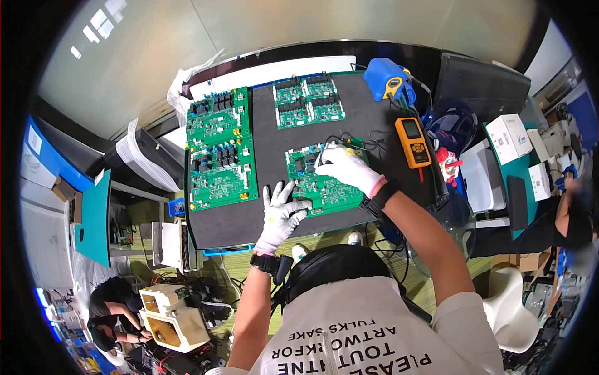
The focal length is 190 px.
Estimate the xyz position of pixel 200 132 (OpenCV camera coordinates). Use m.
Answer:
(-0.321, -0.163, 0.462)

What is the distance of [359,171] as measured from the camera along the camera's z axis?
1.102ft

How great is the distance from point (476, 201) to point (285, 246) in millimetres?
1324

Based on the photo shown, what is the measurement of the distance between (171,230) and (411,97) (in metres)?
1.419

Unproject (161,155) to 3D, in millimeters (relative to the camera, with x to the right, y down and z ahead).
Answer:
(-1081, -246, 1029)

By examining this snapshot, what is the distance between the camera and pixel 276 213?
1.275ft

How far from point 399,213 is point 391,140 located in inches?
10.28

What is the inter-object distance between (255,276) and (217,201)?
219 mm

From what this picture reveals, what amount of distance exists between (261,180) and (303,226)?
15.5 centimetres

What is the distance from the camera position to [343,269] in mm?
369

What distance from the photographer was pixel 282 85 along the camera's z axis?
1.697 feet

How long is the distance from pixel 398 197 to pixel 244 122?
1.402ft

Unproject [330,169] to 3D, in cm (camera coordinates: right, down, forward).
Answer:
(3.4, -4.1, 38.0)

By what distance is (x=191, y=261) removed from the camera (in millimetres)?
918

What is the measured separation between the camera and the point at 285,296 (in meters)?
0.390

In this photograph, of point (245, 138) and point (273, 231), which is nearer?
point (273, 231)

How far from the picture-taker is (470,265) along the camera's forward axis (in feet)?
3.211

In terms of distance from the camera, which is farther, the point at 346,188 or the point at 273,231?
the point at 346,188

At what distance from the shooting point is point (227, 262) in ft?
4.141

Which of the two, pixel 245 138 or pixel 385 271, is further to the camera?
pixel 245 138

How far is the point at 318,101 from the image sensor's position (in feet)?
1.631
